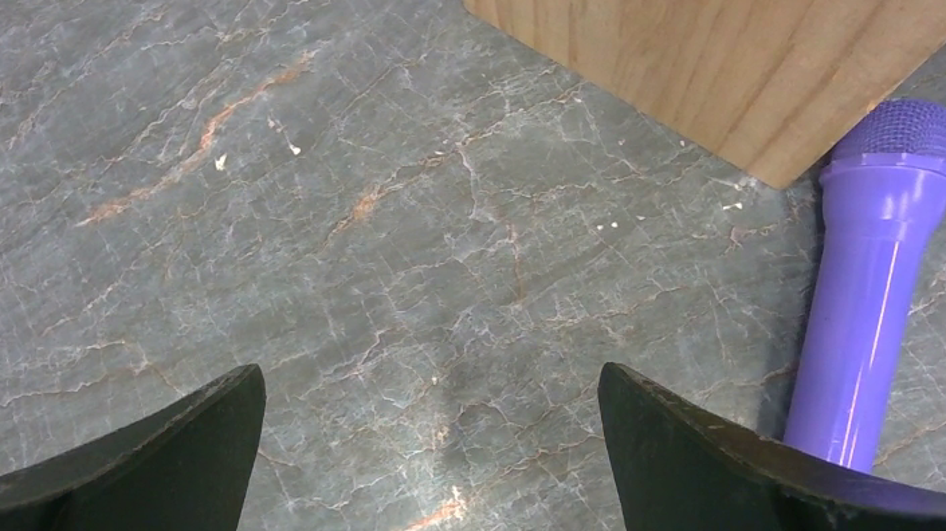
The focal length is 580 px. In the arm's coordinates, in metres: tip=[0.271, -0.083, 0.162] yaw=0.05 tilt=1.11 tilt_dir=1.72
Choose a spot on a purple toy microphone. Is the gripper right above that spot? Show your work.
Purple toy microphone: at (892, 174)
Where the gripper would land: (489, 408)
Error right in the picture ≈ 0.173 m
Error up in the picture ≈ 0.089 m
Picture right, in the arm's axes = (cos(yaw), sin(yaw)) = (cos(0.05), sin(0.05)) = (0.999, 0.050)
Picture up, in the arm's axes = (-sin(yaw), cos(yaw)) = (-0.050, 0.999)
Move = error right × picture right + error up × picture up = 0.173 × (0.999, 0.050) + 0.089 × (-0.050, 0.999) = (0.168, 0.098) m
Target = tip + move = (0.271, -0.083) + (0.168, 0.098) = (0.439, 0.015) m
Length of the move = √(0.168² + 0.098²) = 0.194 m
Lined up (within 0.02 m)? 0.194 ≥ 0.02, so no
